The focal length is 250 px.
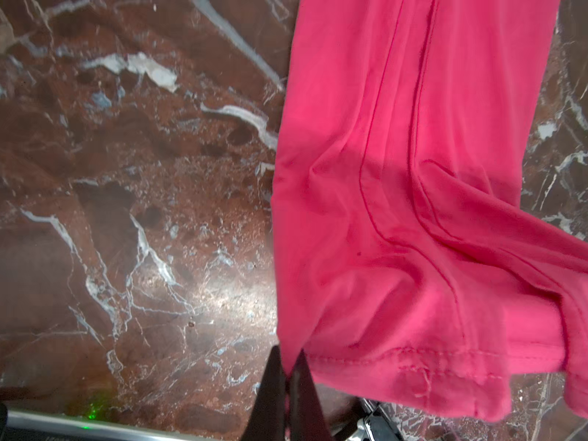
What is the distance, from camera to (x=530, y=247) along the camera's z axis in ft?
0.607

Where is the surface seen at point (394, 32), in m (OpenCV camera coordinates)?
(0.072, -0.126, 0.179)

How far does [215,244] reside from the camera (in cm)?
18.3

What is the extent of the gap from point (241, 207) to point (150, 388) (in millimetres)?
147

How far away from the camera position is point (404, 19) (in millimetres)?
180

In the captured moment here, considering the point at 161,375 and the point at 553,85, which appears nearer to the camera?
the point at 161,375

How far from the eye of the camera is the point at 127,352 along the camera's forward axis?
0.179 metres

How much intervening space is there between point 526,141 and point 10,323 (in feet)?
1.383

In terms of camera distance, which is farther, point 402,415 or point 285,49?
point 402,415

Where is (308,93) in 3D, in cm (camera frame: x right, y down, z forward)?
(1.0, -8.4, 17.5)

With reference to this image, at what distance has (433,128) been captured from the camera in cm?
19.3

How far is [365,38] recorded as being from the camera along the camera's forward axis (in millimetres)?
174

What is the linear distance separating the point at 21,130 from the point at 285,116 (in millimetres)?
167

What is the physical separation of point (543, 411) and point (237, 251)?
38.1cm

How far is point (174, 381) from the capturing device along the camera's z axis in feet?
0.621

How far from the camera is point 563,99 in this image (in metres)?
0.237

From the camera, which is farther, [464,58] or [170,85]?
[464,58]
